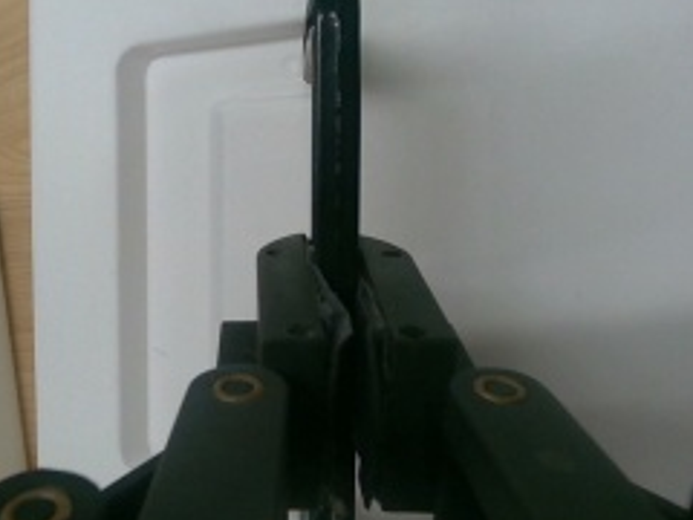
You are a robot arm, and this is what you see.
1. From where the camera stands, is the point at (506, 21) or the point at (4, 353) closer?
The point at (506, 21).
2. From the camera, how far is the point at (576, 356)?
0.192 meters.
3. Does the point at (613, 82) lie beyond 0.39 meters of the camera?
No.
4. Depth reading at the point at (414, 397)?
0.079 meters.
